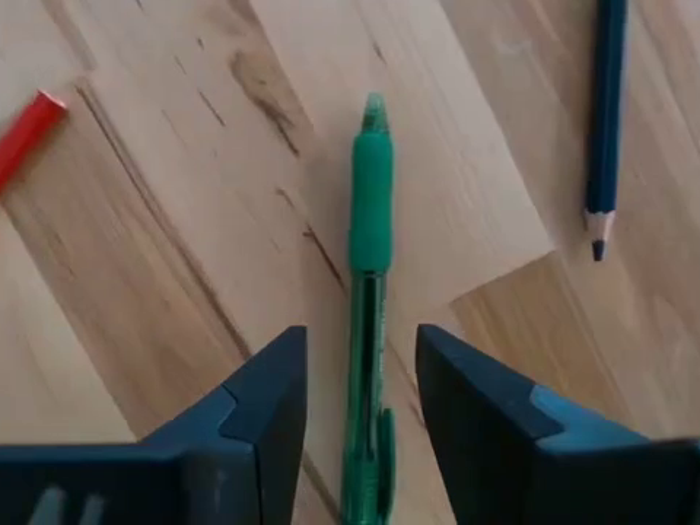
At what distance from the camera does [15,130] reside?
123mm

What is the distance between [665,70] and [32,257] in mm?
178

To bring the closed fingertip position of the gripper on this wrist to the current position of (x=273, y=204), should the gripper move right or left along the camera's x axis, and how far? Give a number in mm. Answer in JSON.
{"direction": "left", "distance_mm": 25}

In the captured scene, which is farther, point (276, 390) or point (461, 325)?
point (461, 325)

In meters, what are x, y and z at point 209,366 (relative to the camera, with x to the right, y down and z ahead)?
(-0.040, 0.030, 0.132)

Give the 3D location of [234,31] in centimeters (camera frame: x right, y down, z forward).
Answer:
(-3.1, -6.1, 12.3)

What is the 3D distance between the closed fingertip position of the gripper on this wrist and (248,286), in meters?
0.040

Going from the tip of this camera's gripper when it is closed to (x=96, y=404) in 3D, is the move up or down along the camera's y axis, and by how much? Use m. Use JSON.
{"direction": "down", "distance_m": 0.022}

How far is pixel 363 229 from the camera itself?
4.84 inches

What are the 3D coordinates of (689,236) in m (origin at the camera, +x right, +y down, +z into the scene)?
(0.090, -0.007, 0.130)

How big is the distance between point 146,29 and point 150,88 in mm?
15

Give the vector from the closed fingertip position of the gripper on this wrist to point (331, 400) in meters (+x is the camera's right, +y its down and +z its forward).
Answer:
(-0.009, 0.020, 0.024)

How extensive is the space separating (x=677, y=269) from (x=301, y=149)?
0.106 m

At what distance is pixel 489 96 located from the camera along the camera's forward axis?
0.414 ft

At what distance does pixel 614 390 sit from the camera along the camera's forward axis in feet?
0.440

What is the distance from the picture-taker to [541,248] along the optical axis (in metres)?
0.130

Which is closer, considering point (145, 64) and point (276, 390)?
point (276, 390)

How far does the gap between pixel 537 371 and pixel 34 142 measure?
0.152 m

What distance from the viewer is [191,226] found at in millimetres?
128

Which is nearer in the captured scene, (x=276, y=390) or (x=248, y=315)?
(x=276, y=390)

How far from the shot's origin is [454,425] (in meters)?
0.083

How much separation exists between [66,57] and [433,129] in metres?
0.101

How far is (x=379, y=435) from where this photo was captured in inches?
5.27

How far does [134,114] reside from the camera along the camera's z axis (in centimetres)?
12.5
